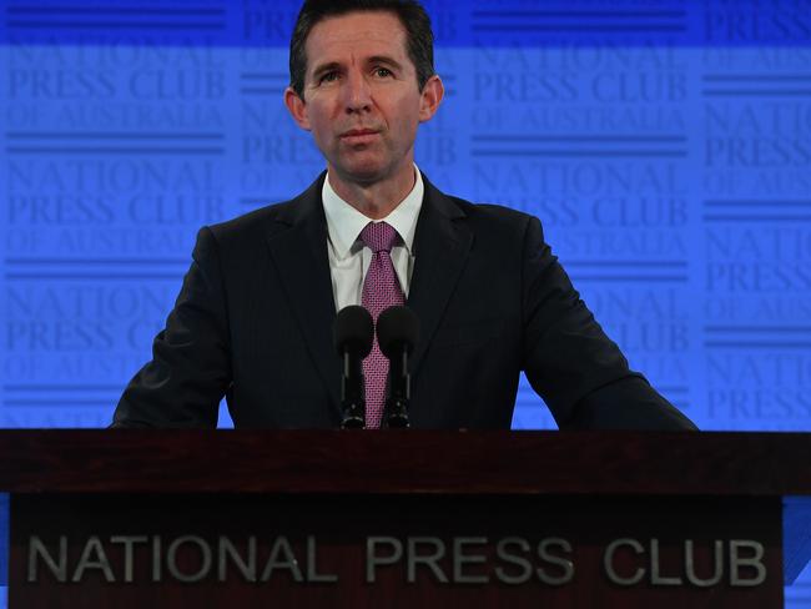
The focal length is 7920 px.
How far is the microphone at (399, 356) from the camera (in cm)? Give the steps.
Edge pixels: (398, 305), (398, 428)
True size parallel to the image plane ~ 10.8 cm
Apparent size = 428 - 305 = 123 px
Depth = focal length * true size / apparent size = 7920 * 10.8 / 123 = 695.4 cm
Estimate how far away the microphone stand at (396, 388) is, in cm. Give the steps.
Edge pixels: (398, 350), (395, 428)
True size parallel to the image plane ~ 6.8 cm
Apparent size = sqrt((398 - 395)**2 + (428 - 350)**2) = 78 px
Depth = focal length * true size / apparent size = 7920 * 6.8 / 78 = 690.5 cm
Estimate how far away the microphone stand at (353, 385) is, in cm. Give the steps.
Edge pixels: (351, 353), (351, 429)
True size parallel to the image plane ~ 6.6 cm
Apparent size = 429 - 353 = 76 px
Depth = focal length * true size / apparent size = 7920 * 6.6 / 76 = 687.8 cm
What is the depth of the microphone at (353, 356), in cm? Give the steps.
Edge pixels: (352, 305), (361, 428)
True size parallel to the image plane ~ 10.8 cm
Apparent size = sqrt((361 - 352)**2 + (428 - 305)**2) = 123 px
Depth = focal length * true size / apparent size = 7920 * 10.8 / 123 = 695.4 cm
